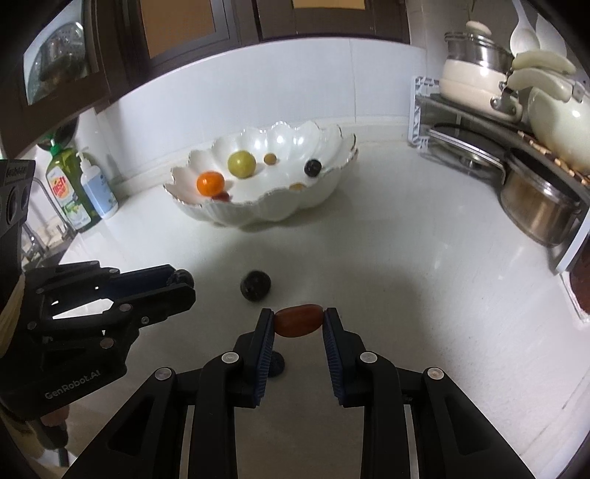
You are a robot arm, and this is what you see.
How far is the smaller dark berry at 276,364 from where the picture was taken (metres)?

0.151 m

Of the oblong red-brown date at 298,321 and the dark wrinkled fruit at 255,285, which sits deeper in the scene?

the dark wrinkled fruit

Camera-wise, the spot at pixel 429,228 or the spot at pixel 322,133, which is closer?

the spot at pixel 429,228

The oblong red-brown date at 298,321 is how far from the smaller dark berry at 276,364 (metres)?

0.060 m

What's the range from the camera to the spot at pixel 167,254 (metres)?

0.271 m

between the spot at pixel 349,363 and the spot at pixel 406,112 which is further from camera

the spot at pixel 406,112

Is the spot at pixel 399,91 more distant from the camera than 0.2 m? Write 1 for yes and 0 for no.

1

